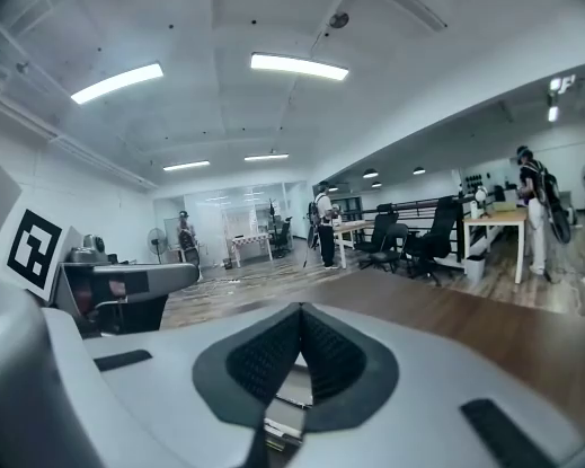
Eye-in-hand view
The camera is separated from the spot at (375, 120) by 98.2 in.
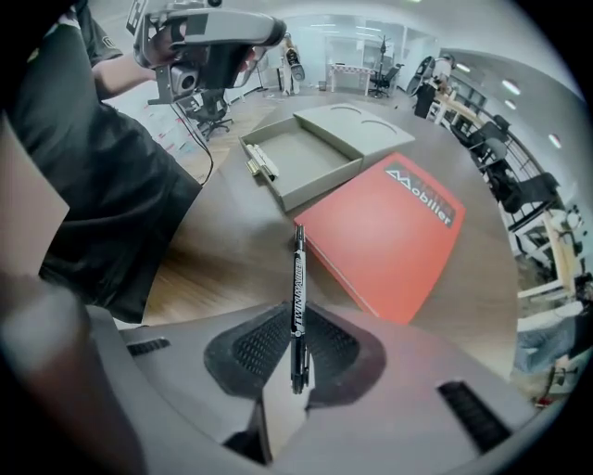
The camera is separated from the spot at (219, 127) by 82.8 in.
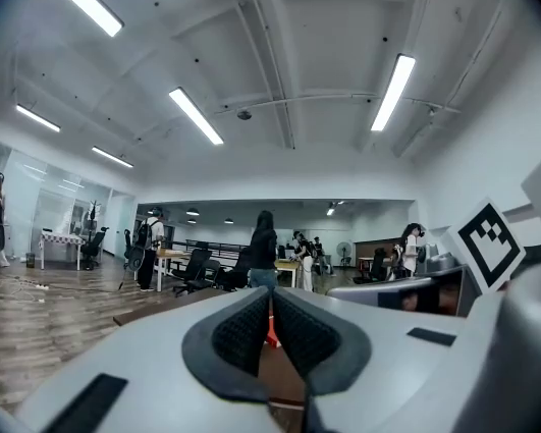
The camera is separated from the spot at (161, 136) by 120.8 in.
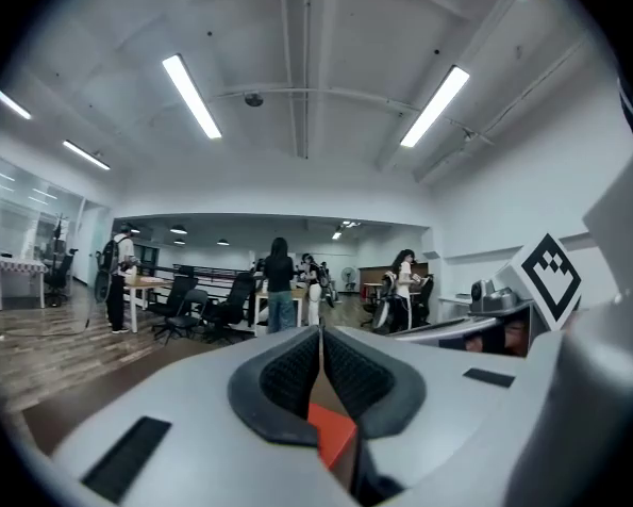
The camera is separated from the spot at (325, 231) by 184.7 in.
